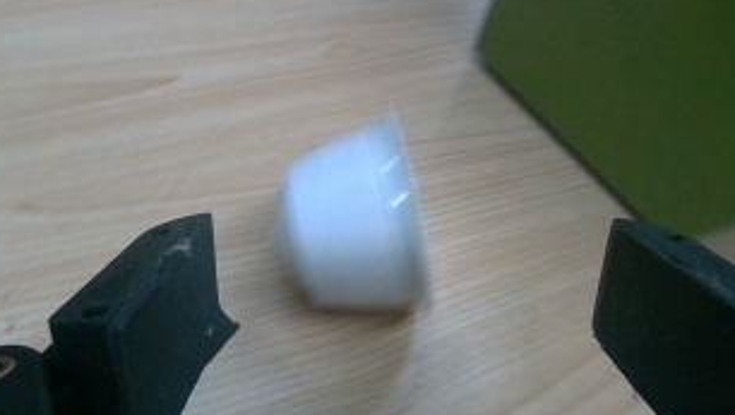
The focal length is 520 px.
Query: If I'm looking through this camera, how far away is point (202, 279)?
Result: 8.9 centimetres.
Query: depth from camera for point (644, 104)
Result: 17.4 centimetres.
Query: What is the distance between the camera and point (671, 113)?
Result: 16.7 centimetres.
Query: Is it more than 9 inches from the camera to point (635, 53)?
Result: No.
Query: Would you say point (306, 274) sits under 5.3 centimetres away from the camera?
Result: No.
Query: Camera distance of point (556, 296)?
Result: 15.7 centimetres.
